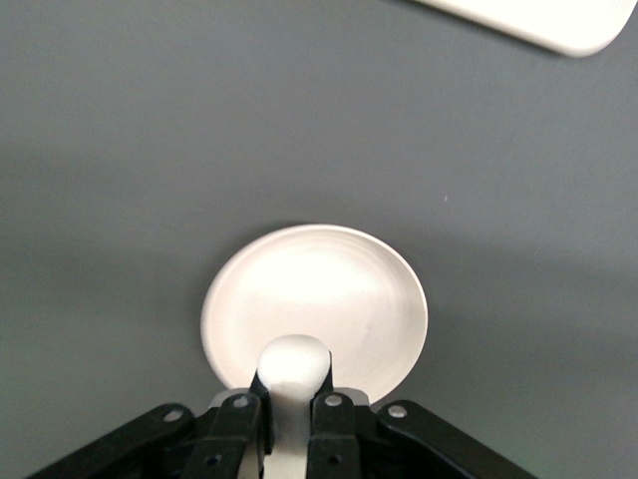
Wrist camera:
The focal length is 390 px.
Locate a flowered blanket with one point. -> flowered blanket not found
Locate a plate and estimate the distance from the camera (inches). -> (313, 299), 14 inches
